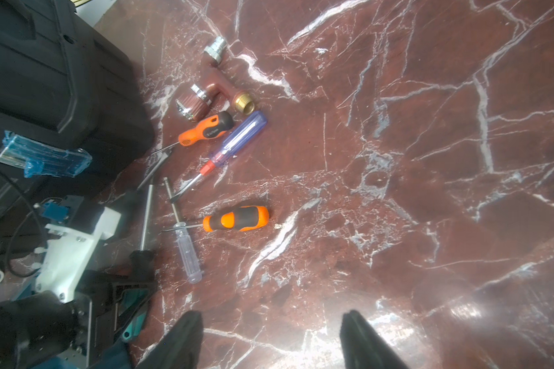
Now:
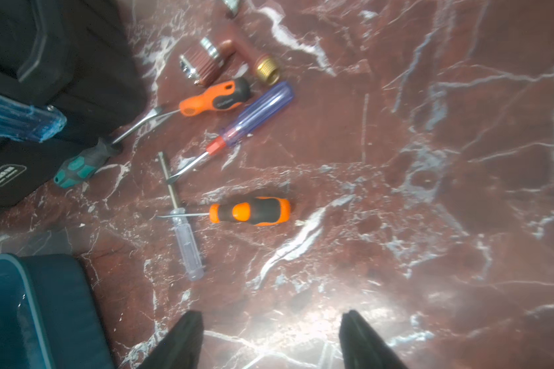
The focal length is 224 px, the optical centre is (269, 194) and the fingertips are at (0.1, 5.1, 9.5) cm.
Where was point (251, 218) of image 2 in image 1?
[235, 225]
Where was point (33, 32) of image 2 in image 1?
[68, 97]
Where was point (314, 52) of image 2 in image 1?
[281, 85]
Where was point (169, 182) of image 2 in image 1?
[172, 201]
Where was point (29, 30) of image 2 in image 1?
[65, 97]
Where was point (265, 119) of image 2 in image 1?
[245, 142]
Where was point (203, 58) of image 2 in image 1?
[193, 99]
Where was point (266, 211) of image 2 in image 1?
[247, 218]
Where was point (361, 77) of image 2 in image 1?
[319, 100]
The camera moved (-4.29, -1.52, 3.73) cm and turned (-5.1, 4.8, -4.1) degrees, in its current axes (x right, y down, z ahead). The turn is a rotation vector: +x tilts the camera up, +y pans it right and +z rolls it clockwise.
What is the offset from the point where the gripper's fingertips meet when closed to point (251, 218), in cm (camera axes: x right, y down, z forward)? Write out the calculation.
Match in image 1: (235, 225)
Lens distortion: small
Corrected for the turn = (235, 225) rotated by (5.1, -4.8, 4.1) degrees = (214, 202)
Disparity in x = 214 − 251 = -37 px
Pixels from centre = 214 − 269 = -55 px
Depth = (focal length × move right − pixels from centre × move ahead) ÷ disparity = (224 × (-4.29) − (-55) × 3.73) ÷ (-37) = (-960.96 − (-205.15)) ÷ (-37) = -755.81 ÷ (-37) = 20.4 cm
Right of the camera ≈ -1.7 cm
Down from the camera ≈ 2.0 cm
From the fingertips = (right, down, depth) − fingertips = (-1.7, 2.0, 20.4) − (0.1, 5.1, 9.5) = (-1.8, -3.1, 10.9) cm
Between the fingers? no
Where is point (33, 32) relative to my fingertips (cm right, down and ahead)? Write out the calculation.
Match in image 1: (68, 97)
Lens distortion: small
Corrected for the turn = (68, 97) rotated by (5.1, -4.8, 4.1) degrees = (29, 45)
Disparity in y = 45 − 32 = 13 px
Pixels from centre = 45 − 194 = -149 px
Depth = (focal length × move down − pixels from centre × move ahead) ÷ disparity = (224 × (-1.52) − (-149) × 3.73) ÷ 13 = (-340.48 − (-555.77)) ÷ 13 = 215.29 ÷ 13 = 16.6 cm
Right of the camera ≈ -17.6 cm
Down from the camera ≈ -11.3 cm
From the fingertips = (right, down, depth) − fingertips = (-17.6, -11.3, 16.6) − (0.1, 5.1, 9.5) = (-17.7, -16.4, 7.1) cm
Between the fingers? no
